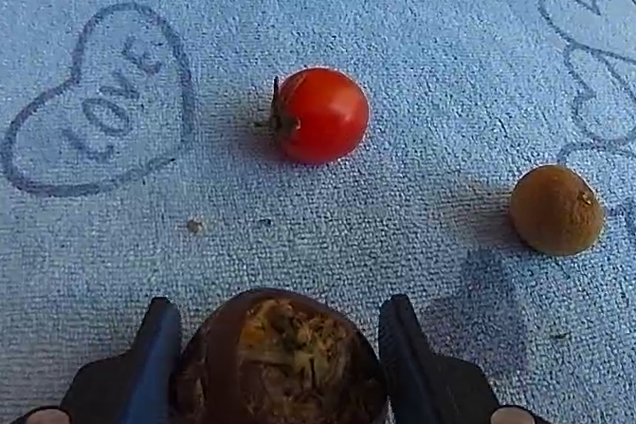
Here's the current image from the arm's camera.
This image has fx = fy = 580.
Ignore everything else; how wide is the red tomato? Roughly is fine.
=> 27 mm.
depth from camera for the red tomato
Roughly is fine.
=> 156 mm.
Measure the red tomato seen at (319, 116) to the dark brown fruit seen at (277, 386), straight line. Roughly is fine.
=> 79 mm.
